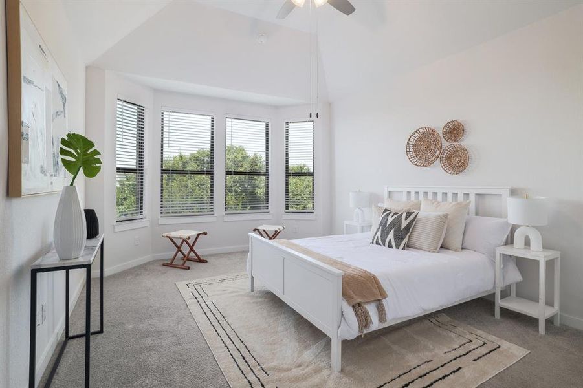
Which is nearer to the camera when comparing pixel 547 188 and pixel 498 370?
pixel 498 370

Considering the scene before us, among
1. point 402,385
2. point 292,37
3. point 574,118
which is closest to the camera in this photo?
point 402,385

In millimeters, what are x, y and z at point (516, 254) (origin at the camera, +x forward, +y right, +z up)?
(2525, 1906, -512)

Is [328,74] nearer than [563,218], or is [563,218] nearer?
[563,218]

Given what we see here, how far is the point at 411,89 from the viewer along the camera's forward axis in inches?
156

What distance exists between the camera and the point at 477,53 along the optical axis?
10.6 ft

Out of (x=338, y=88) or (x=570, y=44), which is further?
(x=338, y=88)

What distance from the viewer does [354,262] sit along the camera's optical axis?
2.45 metres

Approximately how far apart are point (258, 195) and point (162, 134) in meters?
1.94

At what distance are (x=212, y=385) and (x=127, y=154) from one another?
11.8 ft

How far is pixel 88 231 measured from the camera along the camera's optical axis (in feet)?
8.10

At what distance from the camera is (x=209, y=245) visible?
16.8ft

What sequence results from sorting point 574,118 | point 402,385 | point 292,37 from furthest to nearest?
point 292,37, point 574,118, point 402,385

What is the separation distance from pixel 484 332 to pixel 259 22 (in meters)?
4.36

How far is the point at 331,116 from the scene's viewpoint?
551cm

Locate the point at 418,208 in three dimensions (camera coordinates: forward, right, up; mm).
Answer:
(3430, 1458, -167)

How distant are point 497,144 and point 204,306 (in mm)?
3391

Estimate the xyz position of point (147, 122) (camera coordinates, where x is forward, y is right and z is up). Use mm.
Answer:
(4582, -2216, 1098)

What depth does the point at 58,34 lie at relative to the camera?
239 centimetres

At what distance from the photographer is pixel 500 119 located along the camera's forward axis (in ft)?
9.98

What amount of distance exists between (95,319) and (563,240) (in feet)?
13.8

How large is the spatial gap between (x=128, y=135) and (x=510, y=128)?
4738 millimetres

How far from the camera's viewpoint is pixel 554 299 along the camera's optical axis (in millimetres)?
2574
